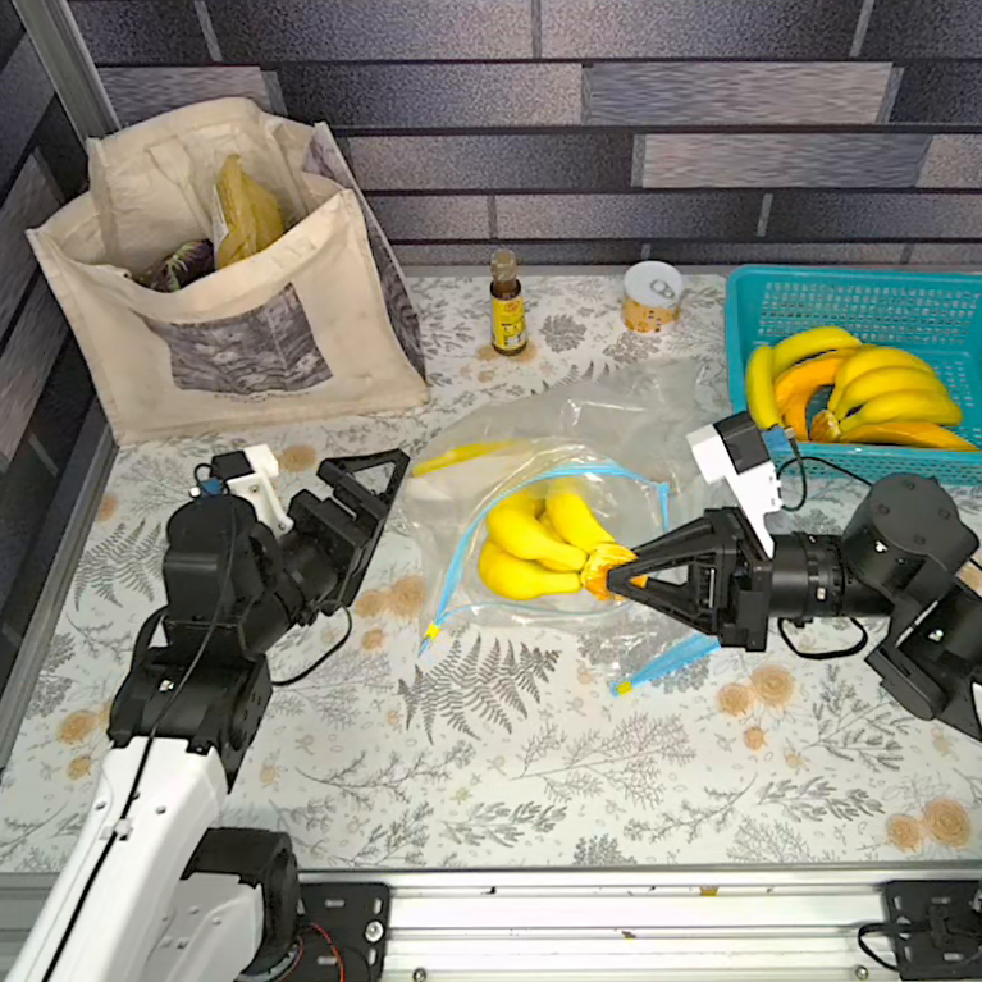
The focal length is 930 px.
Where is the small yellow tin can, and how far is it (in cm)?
(651, 288), 113.7 cm
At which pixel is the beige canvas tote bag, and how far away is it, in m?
(224, 268), 0.856 m
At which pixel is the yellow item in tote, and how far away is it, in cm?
(255, 214), 96.9 cm
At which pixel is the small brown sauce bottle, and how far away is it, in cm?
(508, 293), 108.1 cm
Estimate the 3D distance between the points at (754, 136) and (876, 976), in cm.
84.8
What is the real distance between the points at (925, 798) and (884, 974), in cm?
14.7
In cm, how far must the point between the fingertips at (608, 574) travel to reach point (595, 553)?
1.8
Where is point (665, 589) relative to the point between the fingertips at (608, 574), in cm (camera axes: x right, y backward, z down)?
4.0, -1.2, 1.4
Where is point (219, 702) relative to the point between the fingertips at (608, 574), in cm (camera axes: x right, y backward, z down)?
-24.4, 7.1, 6.2
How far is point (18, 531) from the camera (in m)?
0.953
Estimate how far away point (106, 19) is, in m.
0.988
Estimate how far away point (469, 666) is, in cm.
90.1
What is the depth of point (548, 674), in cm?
89.3
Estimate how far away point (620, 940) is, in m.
0.769
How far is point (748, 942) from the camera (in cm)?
75.7
